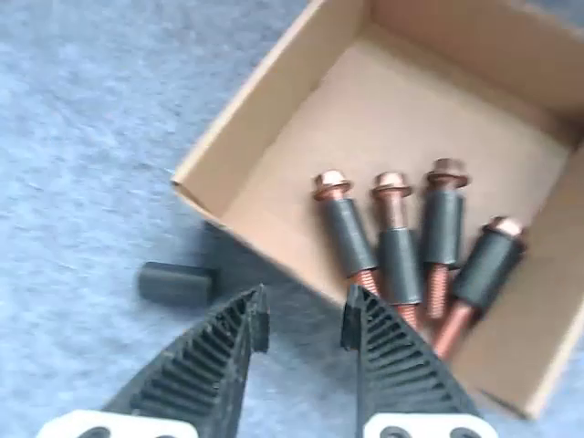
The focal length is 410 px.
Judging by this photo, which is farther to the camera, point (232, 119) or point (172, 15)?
point (172, 15)

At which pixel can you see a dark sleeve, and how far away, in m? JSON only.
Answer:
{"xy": [399, 260], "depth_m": 0.182}

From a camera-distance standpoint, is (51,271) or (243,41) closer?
(51,271)

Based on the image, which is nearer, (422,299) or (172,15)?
(422,299)

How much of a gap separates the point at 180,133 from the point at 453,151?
147 mm

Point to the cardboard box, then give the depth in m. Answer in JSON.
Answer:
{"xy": [274, 109], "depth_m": 0.200}

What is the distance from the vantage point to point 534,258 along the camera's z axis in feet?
0.582

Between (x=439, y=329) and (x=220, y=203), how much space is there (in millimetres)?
117

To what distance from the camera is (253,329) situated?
0.110 metres

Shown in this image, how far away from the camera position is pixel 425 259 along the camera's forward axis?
18.4 centimetres

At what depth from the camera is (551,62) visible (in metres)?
0.190

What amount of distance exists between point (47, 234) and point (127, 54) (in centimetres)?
11.3

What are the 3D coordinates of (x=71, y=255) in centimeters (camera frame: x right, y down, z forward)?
(-11.8, 1.8, 21.1)

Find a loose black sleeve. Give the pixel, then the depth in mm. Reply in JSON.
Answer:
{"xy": [175, 283], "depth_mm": 187}

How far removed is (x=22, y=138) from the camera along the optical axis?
0.231 meters

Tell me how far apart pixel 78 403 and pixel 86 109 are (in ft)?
0.510

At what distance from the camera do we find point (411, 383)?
85 mm

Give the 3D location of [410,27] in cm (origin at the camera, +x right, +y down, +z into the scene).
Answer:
(5.9, -10.4, 22.5)

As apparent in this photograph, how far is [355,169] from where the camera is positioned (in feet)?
0.699

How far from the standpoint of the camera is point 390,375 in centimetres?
8.8
